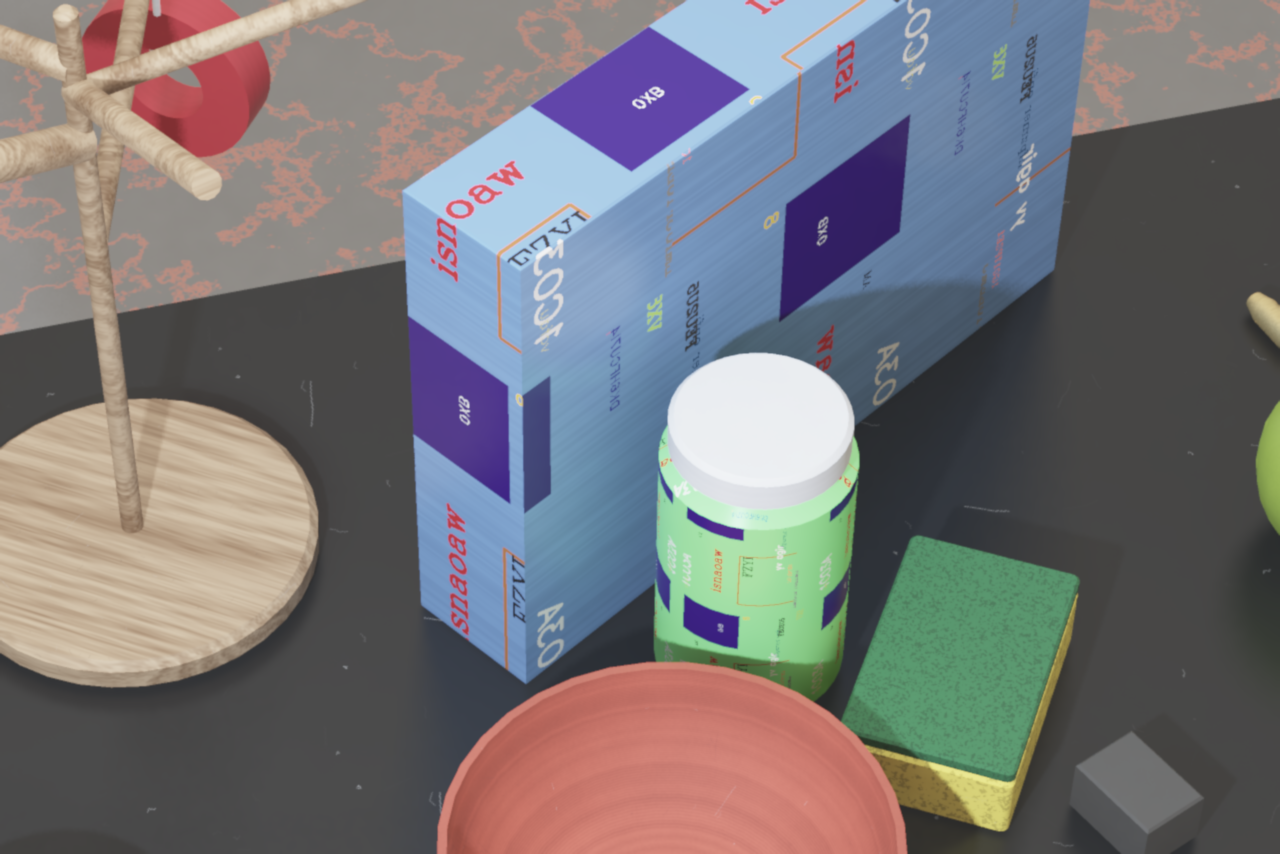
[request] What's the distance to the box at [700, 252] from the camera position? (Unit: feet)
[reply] 4.0
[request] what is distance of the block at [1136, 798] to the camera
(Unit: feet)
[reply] 4.0
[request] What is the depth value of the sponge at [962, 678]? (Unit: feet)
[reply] 4.1
